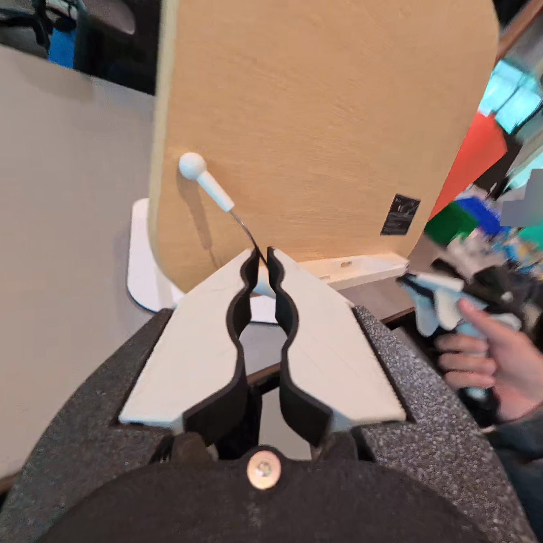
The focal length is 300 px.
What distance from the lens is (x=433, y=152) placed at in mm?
284

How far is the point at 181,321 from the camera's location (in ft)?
0.291

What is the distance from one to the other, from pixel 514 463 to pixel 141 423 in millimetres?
431

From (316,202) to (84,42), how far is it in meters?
0.626

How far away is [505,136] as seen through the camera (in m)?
1.415

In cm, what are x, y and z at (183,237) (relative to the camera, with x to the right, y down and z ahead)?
(-4.0, -1.5, 13.5)

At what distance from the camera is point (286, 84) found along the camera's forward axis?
0.139m

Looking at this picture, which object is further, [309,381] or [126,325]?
[126,325]

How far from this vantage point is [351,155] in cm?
19.8

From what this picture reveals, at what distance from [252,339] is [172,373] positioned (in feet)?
0.732

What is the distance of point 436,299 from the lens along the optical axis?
1.150 feet

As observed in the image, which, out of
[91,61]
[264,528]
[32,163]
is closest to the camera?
[264,528]

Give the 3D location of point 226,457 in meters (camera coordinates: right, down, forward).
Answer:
(-0.032, 0.132, 0.205)

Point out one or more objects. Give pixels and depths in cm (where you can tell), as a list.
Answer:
- pale grey table (11, 231): 24.0 cm
- white flat base plate (144, 269): 28.0 cm
- white-tipped wire lever (205, 185)
- white rail (354, 267): 24.7 cm
- orange panel (468, 162): 57.6 cm
- small black sticker (400, 213): 29.2 cm

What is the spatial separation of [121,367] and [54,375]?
0.158 m

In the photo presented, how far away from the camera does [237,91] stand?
0.124 meters

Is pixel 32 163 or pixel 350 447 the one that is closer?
pixel 350 447

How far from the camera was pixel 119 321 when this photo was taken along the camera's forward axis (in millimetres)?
234
